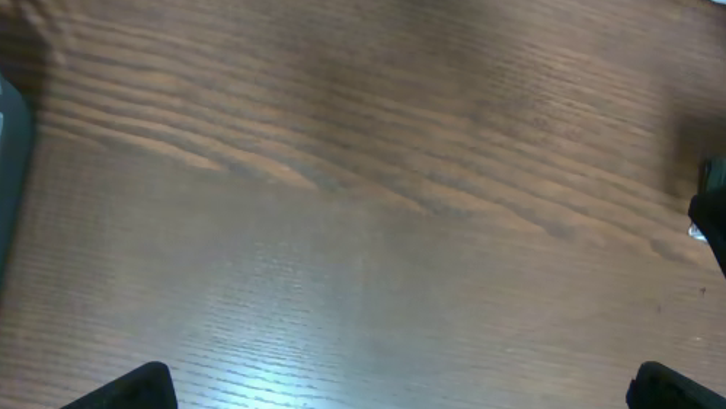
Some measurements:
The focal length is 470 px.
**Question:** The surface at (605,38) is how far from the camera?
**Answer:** about 13.4 in

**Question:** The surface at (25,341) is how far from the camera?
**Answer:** about 11.7 in

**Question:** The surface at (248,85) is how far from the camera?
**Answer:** about 12.6 in

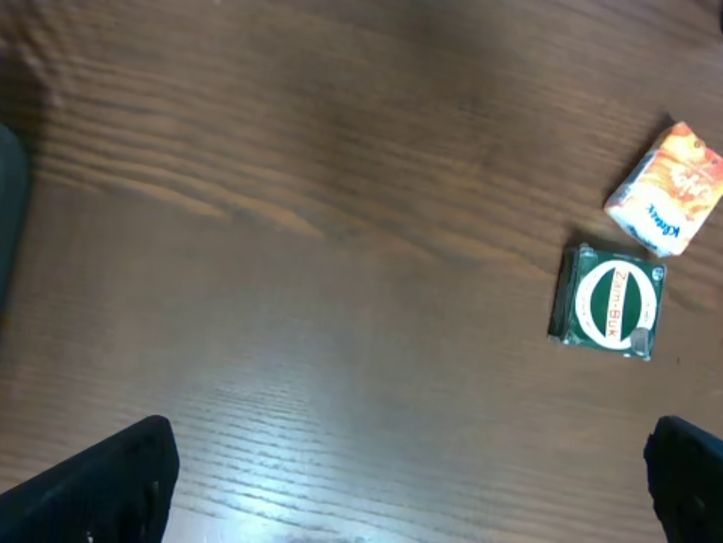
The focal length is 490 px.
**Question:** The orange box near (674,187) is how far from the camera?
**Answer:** about 11.7 in

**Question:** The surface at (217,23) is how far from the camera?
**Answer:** about 12.7 in

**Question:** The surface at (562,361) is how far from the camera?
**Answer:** about 12.6 in

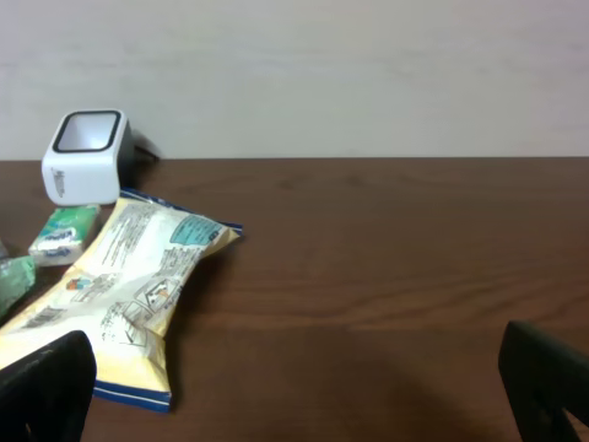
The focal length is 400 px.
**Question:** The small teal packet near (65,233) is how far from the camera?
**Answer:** about 15.0 in

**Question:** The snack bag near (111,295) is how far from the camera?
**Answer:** about 11.5 in

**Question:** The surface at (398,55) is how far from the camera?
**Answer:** about 21.2 in

